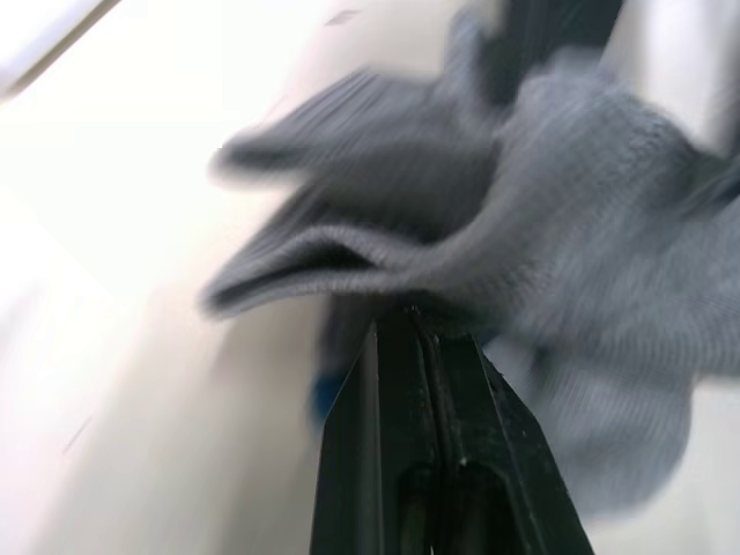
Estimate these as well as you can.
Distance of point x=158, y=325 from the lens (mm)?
Approximately 111 millimeters.
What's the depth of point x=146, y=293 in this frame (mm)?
Approximately 115 millimeters.
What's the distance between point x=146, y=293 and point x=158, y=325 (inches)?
Approximately 0.4 inches.
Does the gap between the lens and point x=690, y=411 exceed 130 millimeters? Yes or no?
No.
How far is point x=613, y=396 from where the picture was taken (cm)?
Approximately 9.0 centimeters.
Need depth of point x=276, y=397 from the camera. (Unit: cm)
Approximately 10.1 centimeters.
